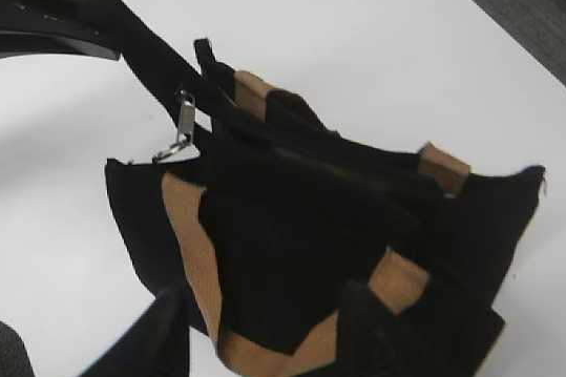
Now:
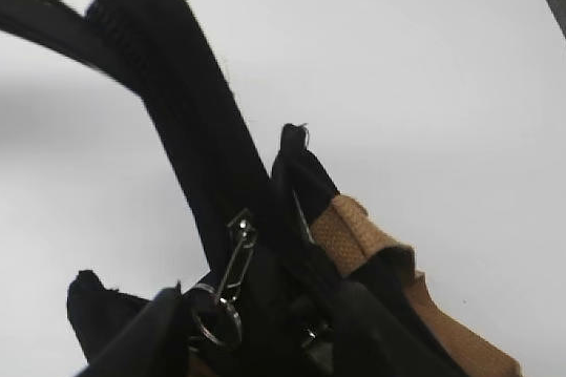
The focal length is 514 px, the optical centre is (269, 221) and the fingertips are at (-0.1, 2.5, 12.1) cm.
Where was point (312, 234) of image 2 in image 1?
[236, 103]
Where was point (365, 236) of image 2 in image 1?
[258, 88]
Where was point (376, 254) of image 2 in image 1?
[268, 96]
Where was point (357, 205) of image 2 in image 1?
[250, 74]
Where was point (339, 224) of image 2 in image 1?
[244, 89]
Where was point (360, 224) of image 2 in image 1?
[254, 82]
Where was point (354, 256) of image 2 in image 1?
[260, 104]
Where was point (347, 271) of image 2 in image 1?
[263, 116]
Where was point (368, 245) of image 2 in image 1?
[261, 92]
